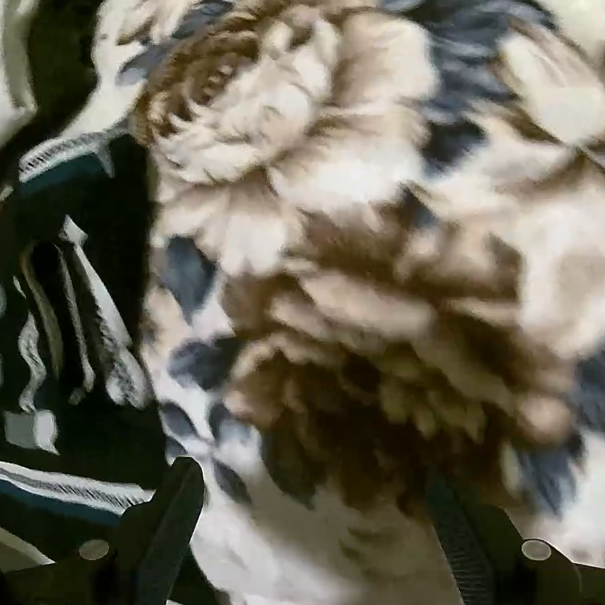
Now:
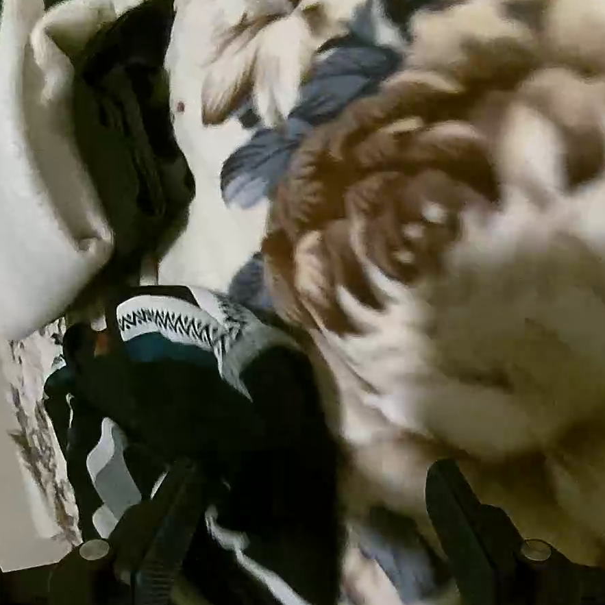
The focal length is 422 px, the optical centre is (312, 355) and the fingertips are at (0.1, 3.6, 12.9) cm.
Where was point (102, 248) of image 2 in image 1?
[28, 113]
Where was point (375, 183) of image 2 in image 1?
[202, 61]
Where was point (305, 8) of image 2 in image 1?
out of view
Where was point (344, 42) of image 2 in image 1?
[209, 1]
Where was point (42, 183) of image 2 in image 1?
[2, 62]
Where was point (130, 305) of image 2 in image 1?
[36, 151]
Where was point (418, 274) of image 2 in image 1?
[213, 98]
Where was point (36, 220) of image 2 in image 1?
out of view
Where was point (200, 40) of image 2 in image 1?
out of view
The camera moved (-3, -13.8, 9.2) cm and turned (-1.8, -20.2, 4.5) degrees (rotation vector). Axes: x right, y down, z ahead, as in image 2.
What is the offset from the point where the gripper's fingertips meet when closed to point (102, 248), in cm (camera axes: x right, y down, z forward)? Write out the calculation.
Same point in image 1: (28, 113)
Lens distortion: too large to triangulate
Depth by eye ≈ 24.1 cm
Right of the camera ≈ -13.5 cm
Down from the camera ≈ -6.9 cm
From the fingertips = (right, down, depth) - fingertips = (-13.5, -6.9, 24.1) - (0.1, 3.6, 12.9) = (-13.6, -10.5, 11.2) cm
Between the fingers? no
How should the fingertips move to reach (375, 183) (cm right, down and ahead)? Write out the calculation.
Same point in image 1: (202, 61)
Lens distortion: too large to triangulate
Depth by eye ≈ 14.2 cm
Right of the camera ≈ 2.3 cm
Down from the camera ≈ -6.2 cm
From the fingertips = (right, down, depth) - fingertips = (2.3, -6.2, 14.2) - (0.1, 3.6, 12.9) = (2.2, -9.8, 1.3) cm
Between the fingers? no
